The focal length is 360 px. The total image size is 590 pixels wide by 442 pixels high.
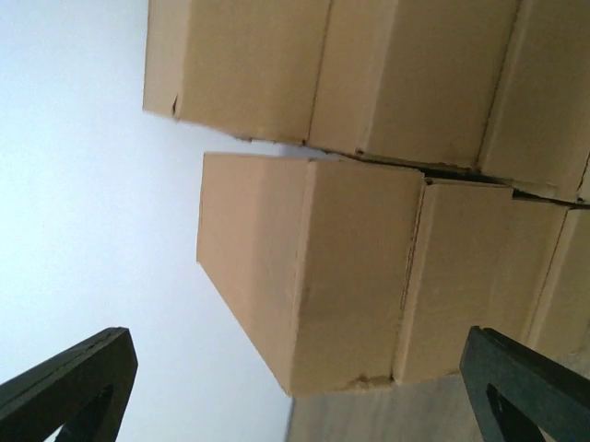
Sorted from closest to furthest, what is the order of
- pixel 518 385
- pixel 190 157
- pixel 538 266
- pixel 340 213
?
pixel 518 385
pixel 340 213
pixel 538 266
pixel 190 157

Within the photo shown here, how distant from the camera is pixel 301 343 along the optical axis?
0.134 meters

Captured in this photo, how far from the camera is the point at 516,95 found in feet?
0.494

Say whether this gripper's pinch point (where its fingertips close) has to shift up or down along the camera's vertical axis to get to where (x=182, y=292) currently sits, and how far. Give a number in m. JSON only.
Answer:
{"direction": "down", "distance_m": 0.060}

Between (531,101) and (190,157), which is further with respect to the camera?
(190,157)

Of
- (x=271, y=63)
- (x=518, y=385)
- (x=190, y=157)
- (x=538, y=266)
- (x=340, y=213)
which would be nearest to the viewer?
(x=518, y=385)

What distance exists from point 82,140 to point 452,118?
1.227 ft

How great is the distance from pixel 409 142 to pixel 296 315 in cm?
7.9

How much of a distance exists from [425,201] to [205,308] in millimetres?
410

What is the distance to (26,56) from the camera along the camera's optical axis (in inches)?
13.43

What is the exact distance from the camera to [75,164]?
0.382 m

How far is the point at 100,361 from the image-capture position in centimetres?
8.0

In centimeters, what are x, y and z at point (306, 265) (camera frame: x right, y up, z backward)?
(0.5, -1.6, -12.9)

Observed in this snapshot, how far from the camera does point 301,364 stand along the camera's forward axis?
0.135m

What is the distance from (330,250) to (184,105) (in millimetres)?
82

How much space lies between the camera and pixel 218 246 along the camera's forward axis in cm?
24.7

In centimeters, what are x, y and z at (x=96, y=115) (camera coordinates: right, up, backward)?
(-20.8, 11.2, -37.8)

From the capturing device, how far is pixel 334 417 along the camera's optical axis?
0.474 meters

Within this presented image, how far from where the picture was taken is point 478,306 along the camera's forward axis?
17.0 centimetres

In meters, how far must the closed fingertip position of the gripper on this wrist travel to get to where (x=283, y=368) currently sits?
0.050

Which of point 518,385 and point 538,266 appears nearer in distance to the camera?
point 518,385

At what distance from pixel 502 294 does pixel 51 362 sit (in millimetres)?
190

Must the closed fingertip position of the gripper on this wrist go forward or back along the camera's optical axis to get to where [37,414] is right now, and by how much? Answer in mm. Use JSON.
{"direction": "back", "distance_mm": 33}

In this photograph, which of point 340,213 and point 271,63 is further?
point 271,63

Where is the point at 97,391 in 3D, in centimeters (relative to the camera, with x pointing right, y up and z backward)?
(-4.3, -3.8, -7.9)

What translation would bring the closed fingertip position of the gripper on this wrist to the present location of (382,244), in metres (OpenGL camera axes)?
(0.033, 0.025, -0.045)

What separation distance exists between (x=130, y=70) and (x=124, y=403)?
14.83 inches
